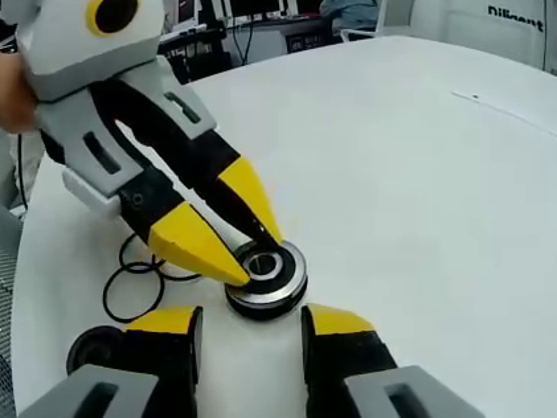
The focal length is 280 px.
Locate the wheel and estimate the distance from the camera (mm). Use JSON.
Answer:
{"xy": [266, 271], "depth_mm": 132}

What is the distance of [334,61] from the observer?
0.527 meters

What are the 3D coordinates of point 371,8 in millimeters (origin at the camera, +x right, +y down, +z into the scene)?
(684, -1318, 1468)

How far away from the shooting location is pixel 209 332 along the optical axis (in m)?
0.127

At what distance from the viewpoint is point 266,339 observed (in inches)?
4.84

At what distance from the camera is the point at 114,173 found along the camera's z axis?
4.05 inches

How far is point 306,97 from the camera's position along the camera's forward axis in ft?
1.197

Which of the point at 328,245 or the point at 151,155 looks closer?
the point at 328,245

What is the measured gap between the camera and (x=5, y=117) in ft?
0.326

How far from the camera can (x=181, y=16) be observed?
642mm

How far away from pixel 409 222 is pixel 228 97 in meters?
0.347

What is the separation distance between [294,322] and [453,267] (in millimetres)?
94

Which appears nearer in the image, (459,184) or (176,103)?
(176,103)

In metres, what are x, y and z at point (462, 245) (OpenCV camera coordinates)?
(0.114, 0.026, 0.146)

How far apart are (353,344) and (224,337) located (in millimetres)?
71

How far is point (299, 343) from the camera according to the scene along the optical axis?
0.120 meters

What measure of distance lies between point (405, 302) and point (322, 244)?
6.1cm

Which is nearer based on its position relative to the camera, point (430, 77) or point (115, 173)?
point (115, 173)
